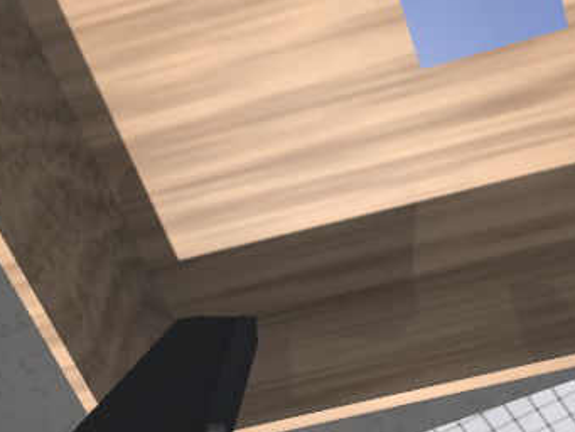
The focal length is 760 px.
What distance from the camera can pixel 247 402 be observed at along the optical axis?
7.81 inches

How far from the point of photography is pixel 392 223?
21.3cm

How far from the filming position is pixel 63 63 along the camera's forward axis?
0.666 feet

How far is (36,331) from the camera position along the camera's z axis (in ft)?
0.822

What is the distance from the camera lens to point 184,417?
0.260 feet

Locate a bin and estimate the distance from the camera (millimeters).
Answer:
(518,208), 205 millimeters

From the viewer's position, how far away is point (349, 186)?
0.209m

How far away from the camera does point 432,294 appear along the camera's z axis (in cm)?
20.9

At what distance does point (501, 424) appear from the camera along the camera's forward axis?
0.814 feet
